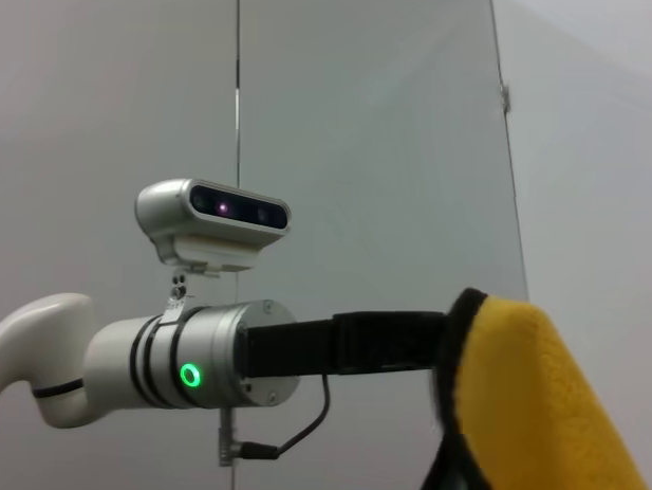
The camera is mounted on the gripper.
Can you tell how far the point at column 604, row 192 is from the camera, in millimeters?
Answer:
737 mm
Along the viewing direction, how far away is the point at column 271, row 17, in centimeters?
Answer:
85.1 cm
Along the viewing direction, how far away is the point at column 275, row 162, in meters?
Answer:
0.801 m
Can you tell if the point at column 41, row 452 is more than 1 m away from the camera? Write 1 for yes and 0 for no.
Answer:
0
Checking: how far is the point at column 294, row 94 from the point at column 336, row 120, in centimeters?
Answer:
6.4 cm
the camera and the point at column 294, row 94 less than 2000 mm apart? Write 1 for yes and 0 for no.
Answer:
1
